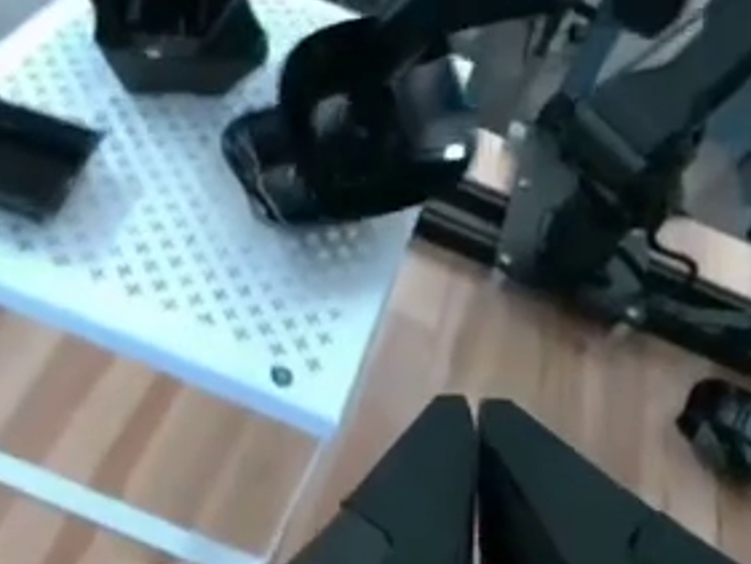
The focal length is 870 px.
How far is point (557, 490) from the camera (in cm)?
7.9
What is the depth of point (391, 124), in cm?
39.0
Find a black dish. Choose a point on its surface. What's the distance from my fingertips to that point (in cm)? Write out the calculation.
Where the fingertips would meet: pixel (489, 444), depth ~ 11.0 cm
Black dish: pixel (180, 36), depth ~ 44.9 cm
Forward = object depth - fingertip depth = 44.9 - 11.0 = 33.9 cm
Right of the fingertips ~ -12.9 cm
Down from the fingertips ~ -15.3 cm
Total distance = sqrt(forward**2 + right**2 + down**2) = sqrt(33.9**2 + (-12.9)**2 + (-15.3)**2) = 39.4 cm
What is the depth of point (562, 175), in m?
0.744
